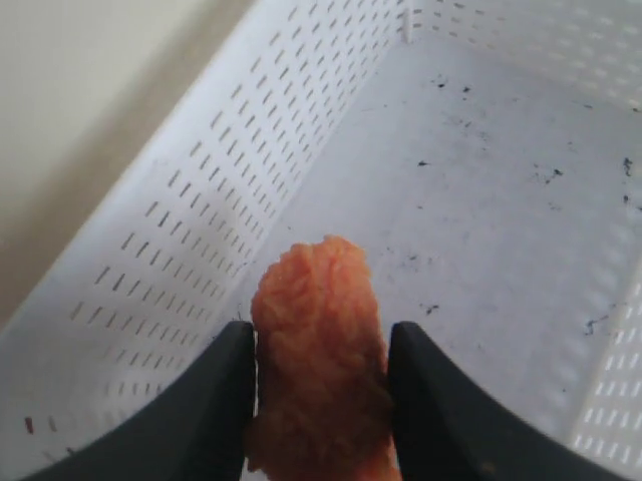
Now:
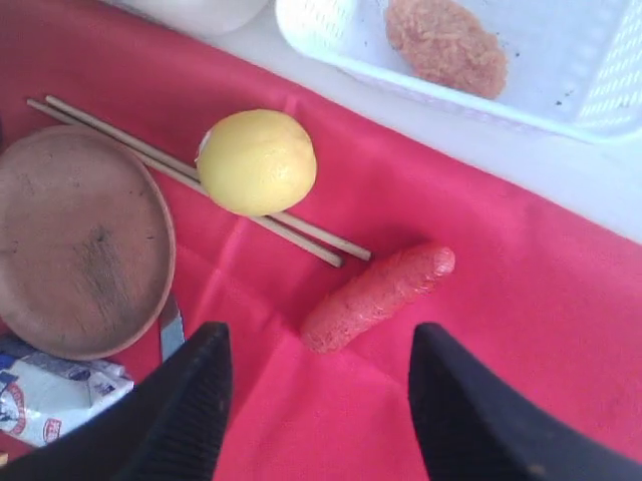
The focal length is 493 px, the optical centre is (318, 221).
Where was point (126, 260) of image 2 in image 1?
out of view
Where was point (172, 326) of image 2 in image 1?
out of view
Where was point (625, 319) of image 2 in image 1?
out of view
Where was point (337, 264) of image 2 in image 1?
out of view
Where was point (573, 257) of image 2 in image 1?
out of view
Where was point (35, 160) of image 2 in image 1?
out of view
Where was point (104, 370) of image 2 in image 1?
out of view
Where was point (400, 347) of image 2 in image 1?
out of view
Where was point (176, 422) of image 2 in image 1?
on the gripper
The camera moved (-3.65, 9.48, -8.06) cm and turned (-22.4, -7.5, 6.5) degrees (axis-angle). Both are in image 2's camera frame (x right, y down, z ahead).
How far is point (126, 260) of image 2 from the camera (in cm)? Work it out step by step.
Same point in image 1: out of view, so can't triangulate
Estimated depth ≈ 31.4 cm
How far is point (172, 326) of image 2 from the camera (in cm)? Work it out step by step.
Same point in image 1: out of view, so can't triangulate
Estimated depth ≈ 31.6 cm
